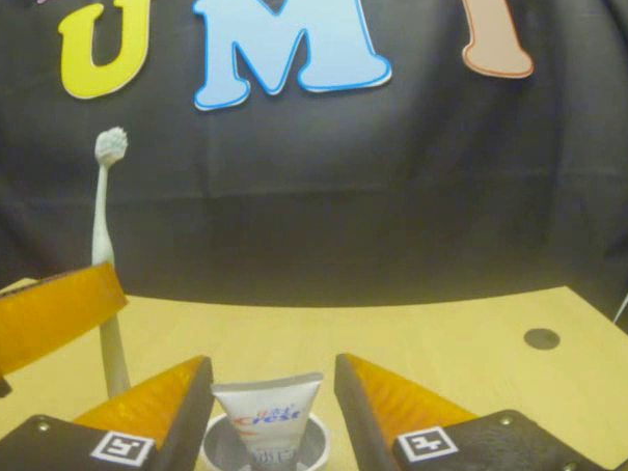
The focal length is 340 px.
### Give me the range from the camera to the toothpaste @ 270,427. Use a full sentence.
Along the camera's viewing axis, the toothpaste @ 270,427 is 12.3 centimeters out.

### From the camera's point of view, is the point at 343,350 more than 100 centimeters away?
No.

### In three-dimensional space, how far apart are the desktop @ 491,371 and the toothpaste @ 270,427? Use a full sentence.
The Euclidean distance from the desktop @ 491,371 to the toothpaste @ 270,427 measures 30.3 centimeters.

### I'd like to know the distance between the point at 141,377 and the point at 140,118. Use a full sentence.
Measured point to point, the point at 141,377 and the point at 140,118 are 52.4 centimeters apart.

